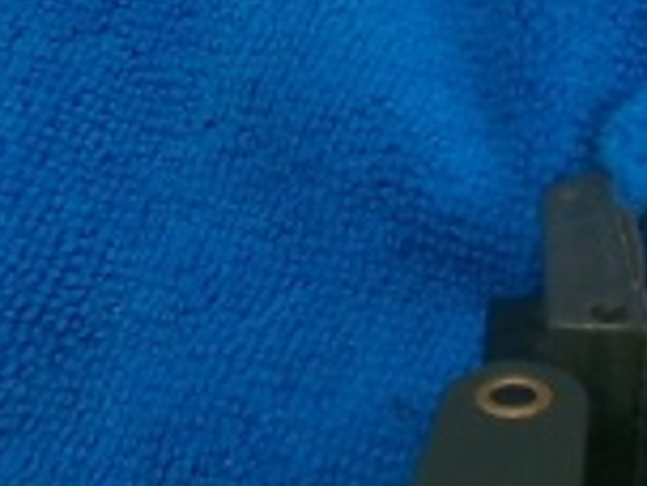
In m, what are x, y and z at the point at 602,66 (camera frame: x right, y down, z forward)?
(0.033, -0.021, 0.104)

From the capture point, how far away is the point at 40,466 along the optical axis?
0.338 feet

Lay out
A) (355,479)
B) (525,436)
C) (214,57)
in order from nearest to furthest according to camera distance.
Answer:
(525,436) < (355,479) < (214,57)

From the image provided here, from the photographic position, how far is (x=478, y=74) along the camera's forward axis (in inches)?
4.34

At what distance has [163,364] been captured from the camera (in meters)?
0.105

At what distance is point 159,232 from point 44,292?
0.043ft

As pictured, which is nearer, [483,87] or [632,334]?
[632,334]

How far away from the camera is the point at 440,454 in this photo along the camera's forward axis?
0.207ft

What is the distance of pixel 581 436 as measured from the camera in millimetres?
63

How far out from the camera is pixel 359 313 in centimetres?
10.3

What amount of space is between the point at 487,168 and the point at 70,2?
5.7 centimetres

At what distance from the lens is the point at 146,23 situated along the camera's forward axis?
0.122m

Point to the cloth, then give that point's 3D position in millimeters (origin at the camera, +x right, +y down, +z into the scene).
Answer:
[129, 112], at (-22, -15, 116)

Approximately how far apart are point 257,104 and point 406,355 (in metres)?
0.036

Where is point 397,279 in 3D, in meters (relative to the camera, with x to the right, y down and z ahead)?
(0.008, 0.004, 0.103)

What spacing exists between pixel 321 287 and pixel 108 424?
2.5 centimetres

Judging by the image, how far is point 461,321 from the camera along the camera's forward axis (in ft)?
0.326

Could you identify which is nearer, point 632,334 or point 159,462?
point 632,334
